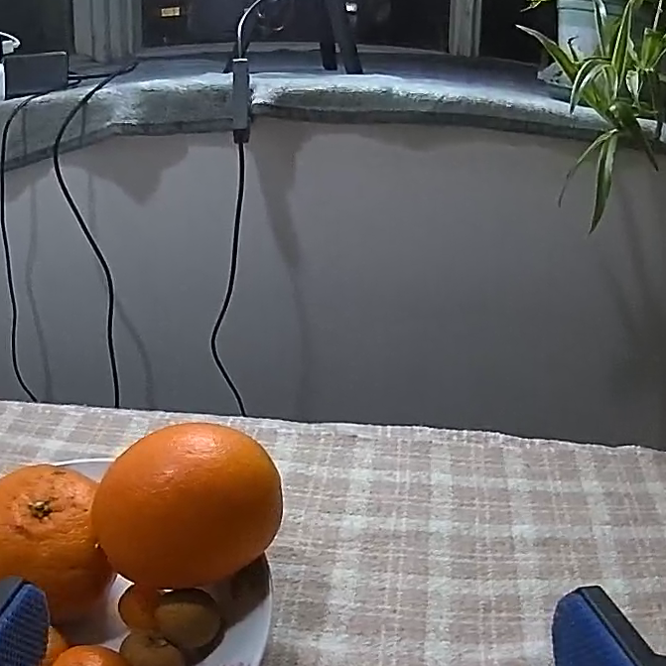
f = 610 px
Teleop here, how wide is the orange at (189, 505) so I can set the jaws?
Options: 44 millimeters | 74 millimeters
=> 74 millimeters
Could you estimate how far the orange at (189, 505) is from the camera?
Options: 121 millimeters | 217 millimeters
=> 217 millimeters
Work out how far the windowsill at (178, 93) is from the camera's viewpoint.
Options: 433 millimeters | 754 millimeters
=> 433 millimeters
